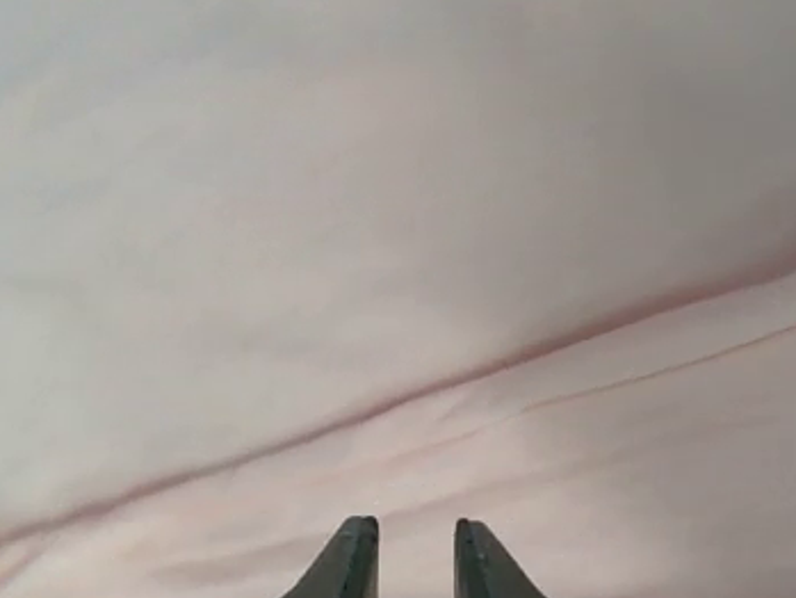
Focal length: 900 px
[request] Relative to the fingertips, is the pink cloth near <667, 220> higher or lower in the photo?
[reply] Higher
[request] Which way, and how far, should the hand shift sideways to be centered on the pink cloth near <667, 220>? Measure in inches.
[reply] 2.3 in right
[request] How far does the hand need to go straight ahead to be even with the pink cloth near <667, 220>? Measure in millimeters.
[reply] About 87 mm
